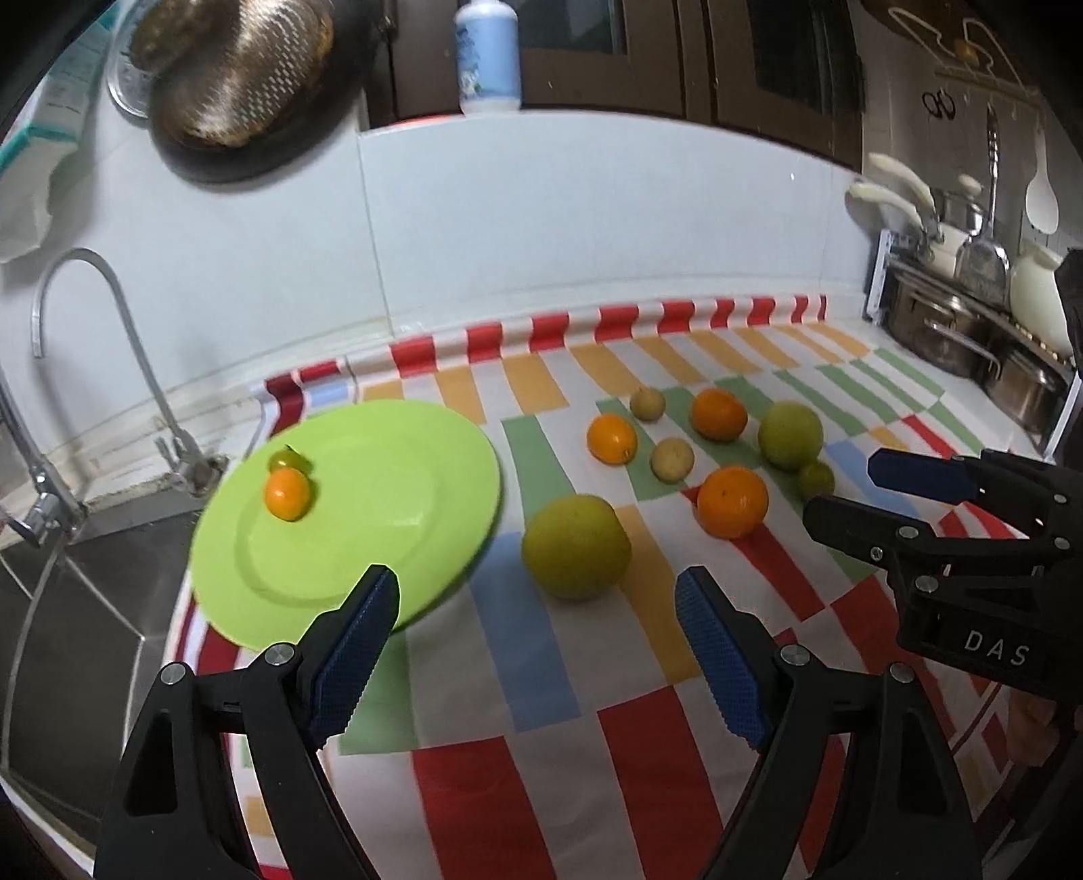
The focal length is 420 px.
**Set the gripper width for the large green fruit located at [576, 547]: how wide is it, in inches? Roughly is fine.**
Just about 2 in.

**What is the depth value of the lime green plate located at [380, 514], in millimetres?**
About 247 mm.

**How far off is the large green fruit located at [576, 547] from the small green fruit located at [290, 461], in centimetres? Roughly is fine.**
It comes to 21 cm.

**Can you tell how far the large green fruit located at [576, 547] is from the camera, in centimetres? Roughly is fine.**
I'd estimate 18 cm.

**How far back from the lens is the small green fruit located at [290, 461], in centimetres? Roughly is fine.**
About 26 cm from the camera.

